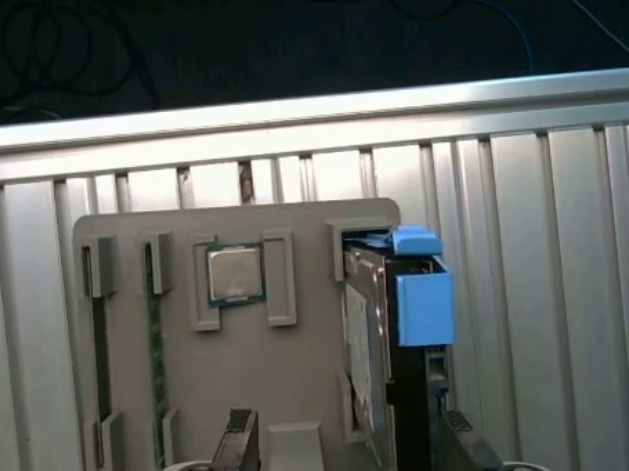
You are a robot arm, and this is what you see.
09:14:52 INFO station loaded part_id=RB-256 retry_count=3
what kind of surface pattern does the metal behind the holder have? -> long ridges and grooves
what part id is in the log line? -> RB-256
What's the depth of the memory stick at x=154, y=348 in this frame, in cm? -> I'd estimate 33.0 cm.
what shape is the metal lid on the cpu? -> roughly square
The memory stick at x=154, y=348 and the grey holder tray at x=307, y=357: distance, in cm? -> It's about 9.5 cm.
Along the viewing direction, how far away is the processor chip at x=234, y=272, in cm? -> 34.1 cm from the camera.
Now determine: the disk at x=375, y=348 or the grey holder tray at x=307, y=357, which is farther from the camera? -> That would be the grey holder tray.
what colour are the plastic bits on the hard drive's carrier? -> light blue
